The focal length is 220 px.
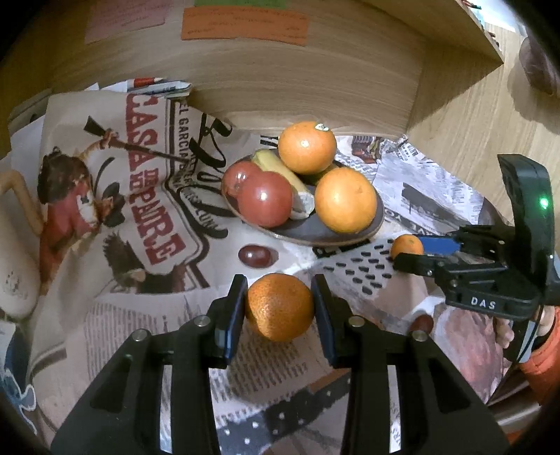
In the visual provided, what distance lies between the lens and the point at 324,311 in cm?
8.6

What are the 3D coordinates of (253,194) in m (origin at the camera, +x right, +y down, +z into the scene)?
(-0.021, -0.024, 0.167)

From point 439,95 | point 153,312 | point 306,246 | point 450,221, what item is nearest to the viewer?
point 153,312

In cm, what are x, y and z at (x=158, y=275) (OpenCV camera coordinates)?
(-10.1, 4.2, 15.5)

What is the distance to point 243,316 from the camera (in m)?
0.098

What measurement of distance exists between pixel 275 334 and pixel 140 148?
0.779 ft

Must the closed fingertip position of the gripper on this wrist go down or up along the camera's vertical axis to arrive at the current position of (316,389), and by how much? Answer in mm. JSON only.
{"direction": "down", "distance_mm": 65}

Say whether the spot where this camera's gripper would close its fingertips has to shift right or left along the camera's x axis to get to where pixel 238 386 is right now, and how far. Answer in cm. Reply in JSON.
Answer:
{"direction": "left", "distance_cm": 2.4}

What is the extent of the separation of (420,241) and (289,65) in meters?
0.334

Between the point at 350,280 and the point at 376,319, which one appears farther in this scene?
the point at 350,280

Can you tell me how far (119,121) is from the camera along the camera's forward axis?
0.535 ft

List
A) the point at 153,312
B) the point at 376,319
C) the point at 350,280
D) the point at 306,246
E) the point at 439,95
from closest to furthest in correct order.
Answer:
the point at 153,312 → the point at 376,319 → the point at 350,280 → the point at 306,246 → the point at 439,95

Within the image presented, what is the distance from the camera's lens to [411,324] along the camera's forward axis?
13.8 cm

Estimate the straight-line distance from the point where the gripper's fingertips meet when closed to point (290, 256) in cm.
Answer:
6.2

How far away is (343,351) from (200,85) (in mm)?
372

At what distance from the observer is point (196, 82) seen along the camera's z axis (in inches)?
10.56

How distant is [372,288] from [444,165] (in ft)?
1.298

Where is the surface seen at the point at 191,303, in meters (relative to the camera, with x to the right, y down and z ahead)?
(-0.065, 0.058, 0.142)

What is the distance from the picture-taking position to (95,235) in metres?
0.167

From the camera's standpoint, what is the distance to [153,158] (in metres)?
0.215

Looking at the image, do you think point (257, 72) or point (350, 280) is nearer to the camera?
point (350, 280)

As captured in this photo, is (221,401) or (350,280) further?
(350,280)

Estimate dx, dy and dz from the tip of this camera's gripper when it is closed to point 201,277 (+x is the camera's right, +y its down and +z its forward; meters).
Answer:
(-0.064, 0.007, 0.033)

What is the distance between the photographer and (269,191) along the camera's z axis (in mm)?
167

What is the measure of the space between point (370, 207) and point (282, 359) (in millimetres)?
147

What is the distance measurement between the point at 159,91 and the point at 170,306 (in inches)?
9.12

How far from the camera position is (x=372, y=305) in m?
0.157
